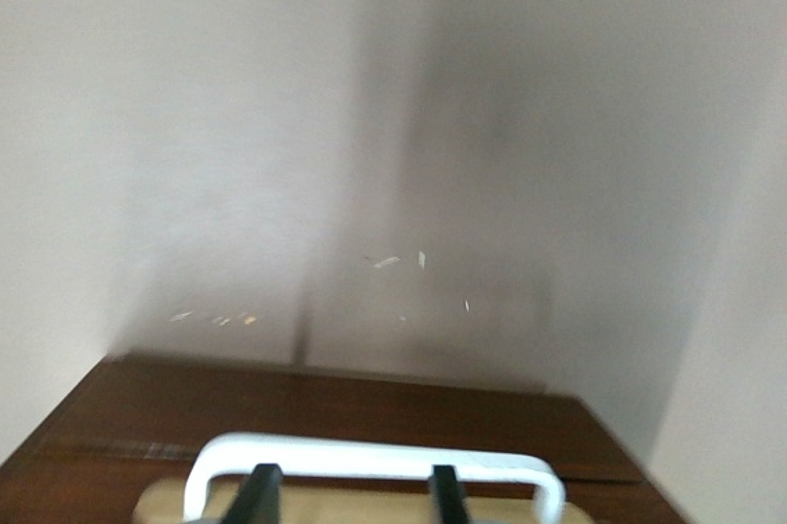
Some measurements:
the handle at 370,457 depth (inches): 9
